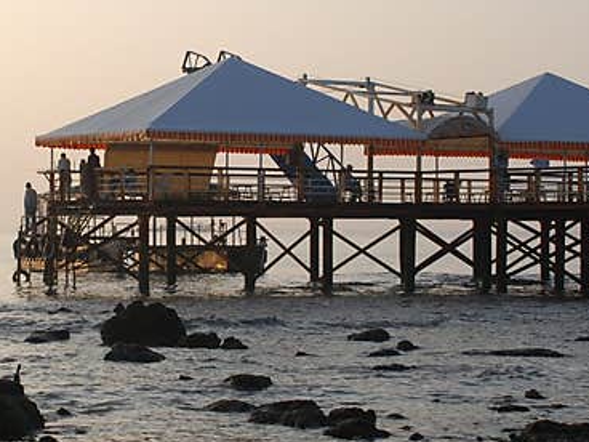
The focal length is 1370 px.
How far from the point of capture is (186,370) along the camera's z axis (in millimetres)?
22711

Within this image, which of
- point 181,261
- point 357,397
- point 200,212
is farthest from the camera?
point 181,261

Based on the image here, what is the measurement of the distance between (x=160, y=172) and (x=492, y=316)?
33.2ft

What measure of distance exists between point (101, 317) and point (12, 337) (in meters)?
4.27

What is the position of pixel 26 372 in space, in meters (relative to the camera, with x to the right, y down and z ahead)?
(-4.60, 2.60, 23.10)

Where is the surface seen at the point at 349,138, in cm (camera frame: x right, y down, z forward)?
(156, -236, 3990)

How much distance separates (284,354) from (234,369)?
9.82 ft

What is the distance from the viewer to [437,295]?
45759 mm

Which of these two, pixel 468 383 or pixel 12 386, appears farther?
pixel 468 383

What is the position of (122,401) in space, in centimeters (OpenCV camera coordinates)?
(-241, 253, 1897)

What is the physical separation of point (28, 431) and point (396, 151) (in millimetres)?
30575

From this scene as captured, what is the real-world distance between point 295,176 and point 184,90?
13.7 feet

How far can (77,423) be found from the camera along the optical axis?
54.9 feet

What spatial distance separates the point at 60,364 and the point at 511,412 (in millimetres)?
9236

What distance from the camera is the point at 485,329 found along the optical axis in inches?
1265

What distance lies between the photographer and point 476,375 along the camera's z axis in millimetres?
22445

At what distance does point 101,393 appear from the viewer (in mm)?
19868

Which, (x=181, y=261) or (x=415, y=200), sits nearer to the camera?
(x=415, y=200)

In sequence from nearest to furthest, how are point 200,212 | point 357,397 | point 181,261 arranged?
point 357,397, point 200,212, point 181,261

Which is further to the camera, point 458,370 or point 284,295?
point 284,295

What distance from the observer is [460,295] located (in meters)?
45.1

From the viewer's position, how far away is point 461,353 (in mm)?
26122

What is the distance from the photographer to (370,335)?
28657 millimetres
